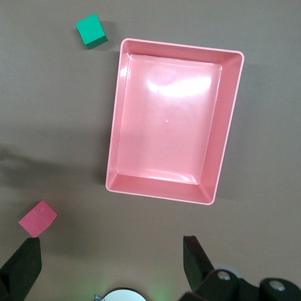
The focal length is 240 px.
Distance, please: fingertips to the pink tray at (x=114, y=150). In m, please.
0.415 m
